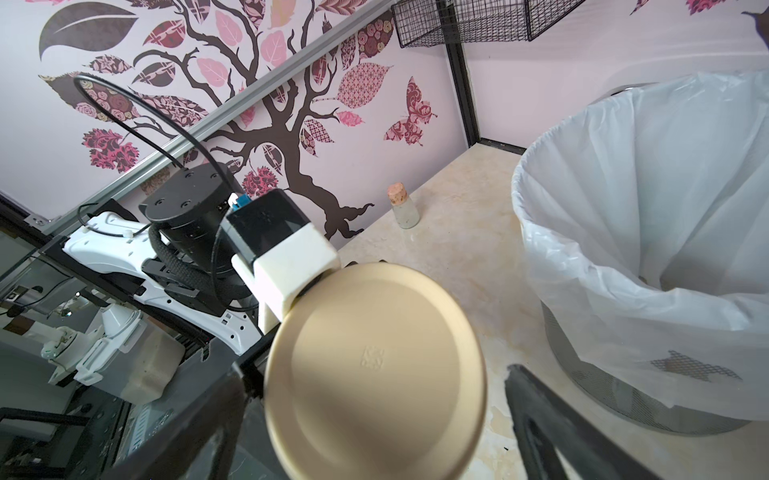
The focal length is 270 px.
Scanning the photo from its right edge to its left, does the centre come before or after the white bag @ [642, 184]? after
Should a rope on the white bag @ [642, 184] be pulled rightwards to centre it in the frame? no
